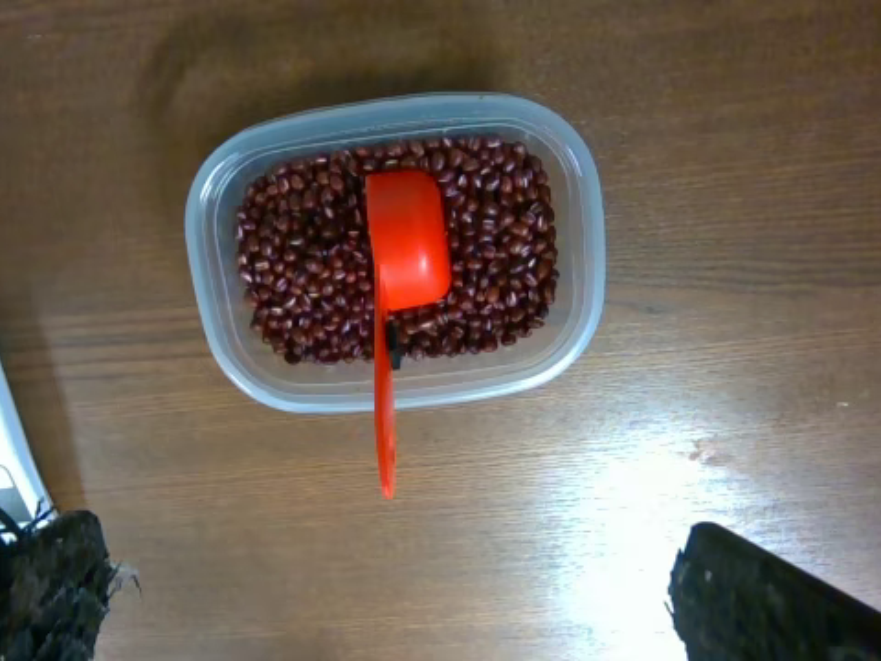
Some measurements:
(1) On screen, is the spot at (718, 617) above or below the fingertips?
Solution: below
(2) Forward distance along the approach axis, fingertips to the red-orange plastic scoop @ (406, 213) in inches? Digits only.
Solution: 6.3
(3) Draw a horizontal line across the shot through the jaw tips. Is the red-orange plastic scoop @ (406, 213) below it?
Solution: no
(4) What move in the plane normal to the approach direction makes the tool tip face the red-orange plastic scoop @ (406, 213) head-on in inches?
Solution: 0.1 right, 0.6 up
